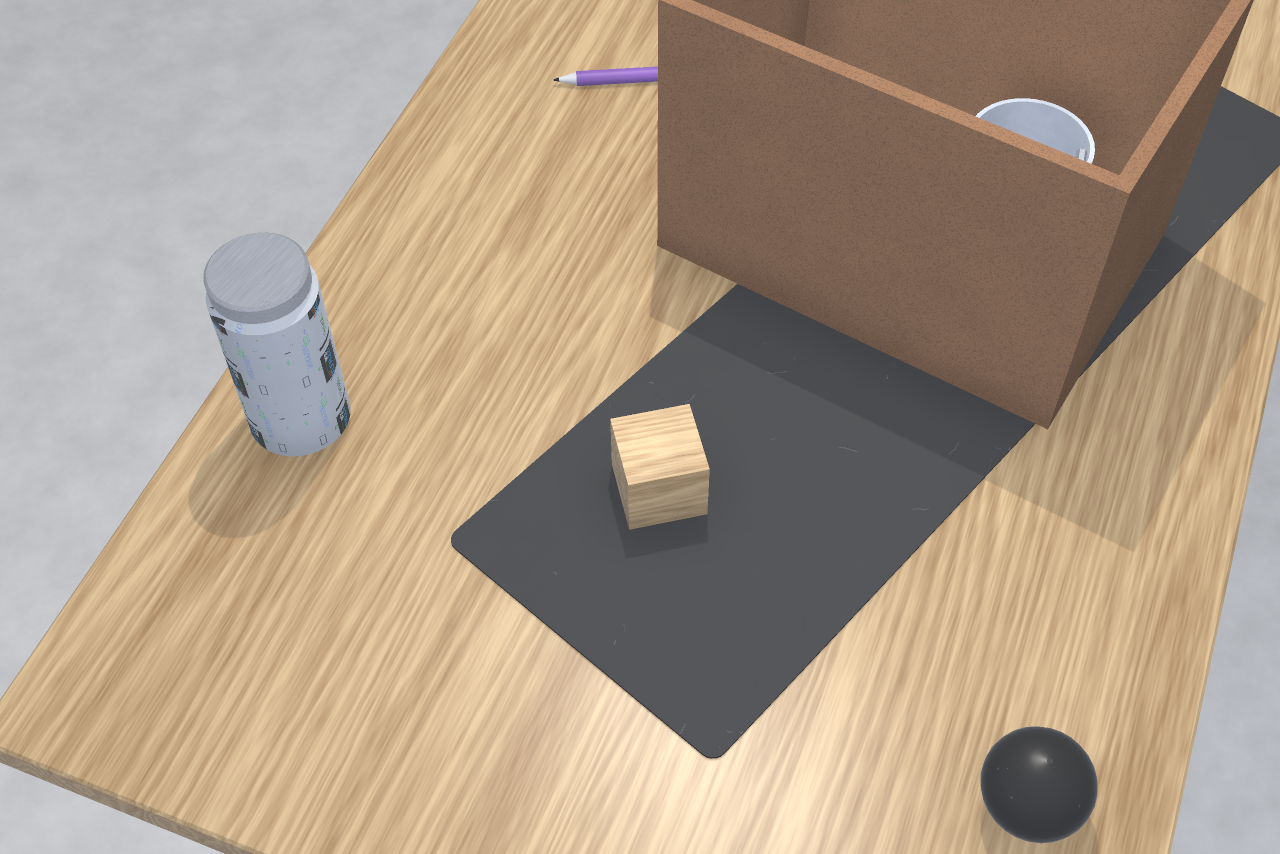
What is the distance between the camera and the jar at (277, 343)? Along the camera's viewing axis, the jar at (277, 343) is 94.1 cm out.
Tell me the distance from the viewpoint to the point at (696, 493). In camera coordinates, the point at (696, 493) has a depth of 98.8 cm.
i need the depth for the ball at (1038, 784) The estimated depth of the ball at (1038, 784) from the camera is 84.5 cm.
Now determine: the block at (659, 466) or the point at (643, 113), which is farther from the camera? Ranking the block at (659, 466) and the point at (643, 113) by depth, the farther comes out as the point at (643, 113).
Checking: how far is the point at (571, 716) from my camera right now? The point at (571, 716) appears at a camera distance of 93.3 cm.
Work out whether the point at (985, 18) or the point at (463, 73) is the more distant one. Of the pair the point at (985, 18) and the point at (463, 73), the one farther out is the point at (463, 73).
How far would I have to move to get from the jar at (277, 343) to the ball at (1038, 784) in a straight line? The estimated distance from the ball at (1038, 784) to the jar at (277, 343) is 49.3 cm.
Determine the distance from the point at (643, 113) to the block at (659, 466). The vector from the point at (643, 113) to the block at (659, 466) has a length of 36.3 cm.
